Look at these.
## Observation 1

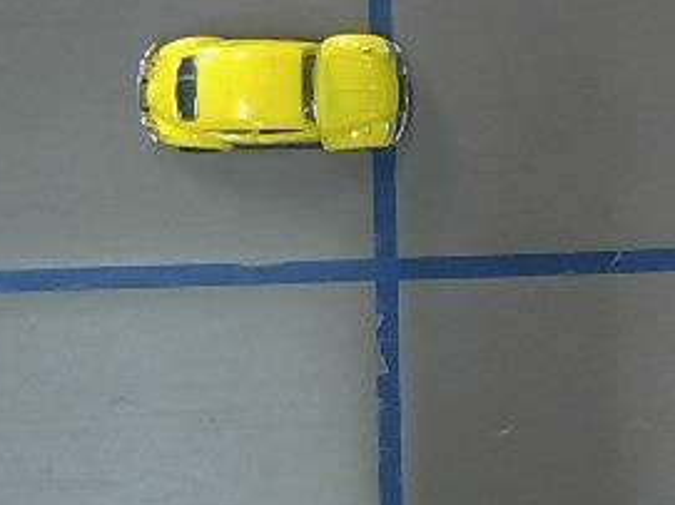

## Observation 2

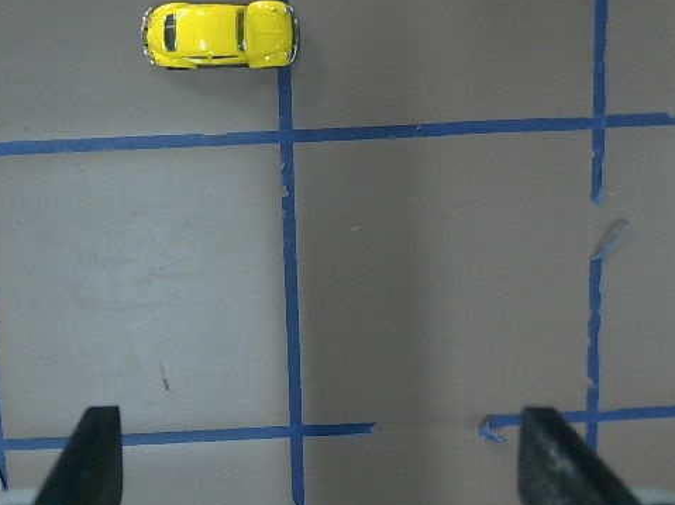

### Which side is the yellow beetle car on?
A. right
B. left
B

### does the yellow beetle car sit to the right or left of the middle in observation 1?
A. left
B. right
A

